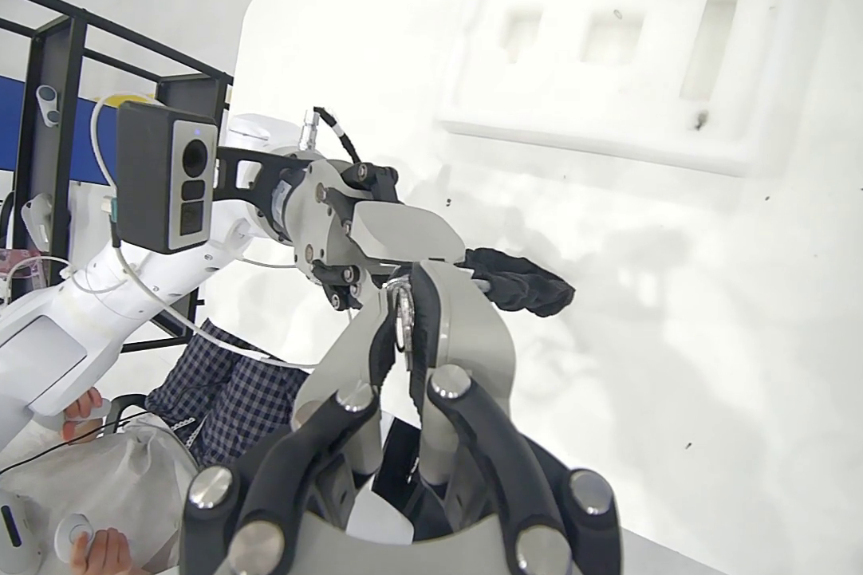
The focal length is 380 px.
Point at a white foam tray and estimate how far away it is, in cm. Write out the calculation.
Location: (637, 41)
Edges: (463, 6), (788, 55)
Apparent span = √((788 − 463)² + (55 − 6)²) = 329 px
Real span ≈ 30.6 cm
Depth = focal length × real span ÷ apparent span = 380 × 30.6 ÷ 329 = 35.3 cm
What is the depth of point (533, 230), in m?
0.419
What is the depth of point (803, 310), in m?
0.303
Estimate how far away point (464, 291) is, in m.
0.114
